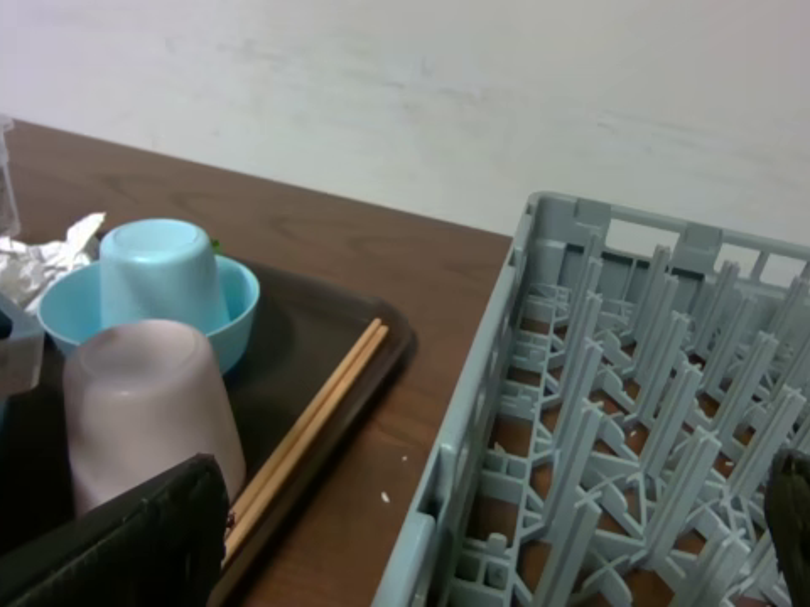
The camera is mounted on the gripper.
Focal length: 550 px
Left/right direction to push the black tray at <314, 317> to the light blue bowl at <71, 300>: left.
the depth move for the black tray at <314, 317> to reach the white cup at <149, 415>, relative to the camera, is closer
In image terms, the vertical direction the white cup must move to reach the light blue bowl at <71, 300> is up.
